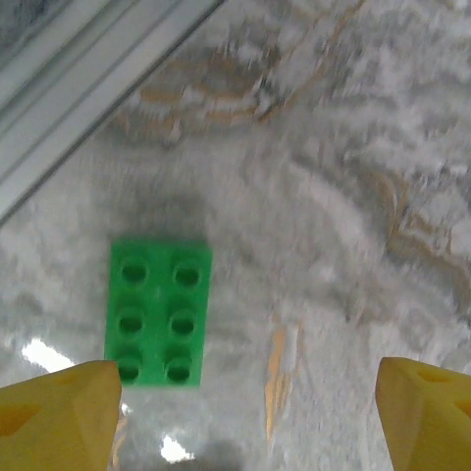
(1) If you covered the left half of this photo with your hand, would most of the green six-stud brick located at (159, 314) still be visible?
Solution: no
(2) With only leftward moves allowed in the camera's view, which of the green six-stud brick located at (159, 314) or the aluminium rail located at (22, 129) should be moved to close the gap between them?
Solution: the green six-stud brick
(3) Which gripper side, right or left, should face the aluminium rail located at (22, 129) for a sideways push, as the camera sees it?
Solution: left
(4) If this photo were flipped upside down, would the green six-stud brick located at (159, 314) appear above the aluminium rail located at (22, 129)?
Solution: yes
